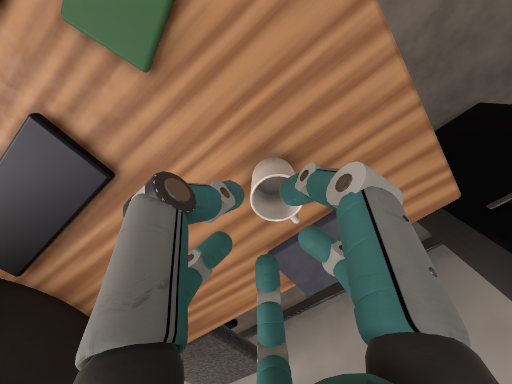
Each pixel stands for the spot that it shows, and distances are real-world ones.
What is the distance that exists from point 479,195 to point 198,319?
1.07 meters

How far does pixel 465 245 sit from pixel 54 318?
1.46 m

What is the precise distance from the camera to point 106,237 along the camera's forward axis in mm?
494

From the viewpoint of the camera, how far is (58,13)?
0.992ft

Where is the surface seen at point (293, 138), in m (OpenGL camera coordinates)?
(0.071, 0.102, -0.387)

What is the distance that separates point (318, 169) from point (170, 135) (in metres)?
0.36

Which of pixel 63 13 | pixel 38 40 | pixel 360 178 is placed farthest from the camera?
pixel 38 40

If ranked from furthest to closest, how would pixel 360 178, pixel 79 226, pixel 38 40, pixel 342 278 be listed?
pixel 79 226 → pixel 38 40 → pixel 342 278 → pixel 360 178

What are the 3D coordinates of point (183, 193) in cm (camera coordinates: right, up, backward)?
(-2.6, -0.1, -7.2)

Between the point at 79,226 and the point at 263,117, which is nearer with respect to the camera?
the point at 263,117

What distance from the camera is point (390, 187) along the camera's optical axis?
0.219ft

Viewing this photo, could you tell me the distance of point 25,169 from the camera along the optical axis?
0.39m

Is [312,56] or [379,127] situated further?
[379,127]

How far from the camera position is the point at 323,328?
62.22 inches

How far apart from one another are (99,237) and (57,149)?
224 mm

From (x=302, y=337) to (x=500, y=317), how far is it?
1.18 metres

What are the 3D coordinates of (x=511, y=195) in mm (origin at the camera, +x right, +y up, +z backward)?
(827, -11, -660)

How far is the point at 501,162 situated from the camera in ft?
2.51

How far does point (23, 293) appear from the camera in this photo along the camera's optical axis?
0.56m

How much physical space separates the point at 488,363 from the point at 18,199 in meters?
1.87

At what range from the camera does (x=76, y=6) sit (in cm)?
28.7

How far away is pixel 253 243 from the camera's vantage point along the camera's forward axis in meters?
0.50

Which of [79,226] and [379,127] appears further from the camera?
[79,226]
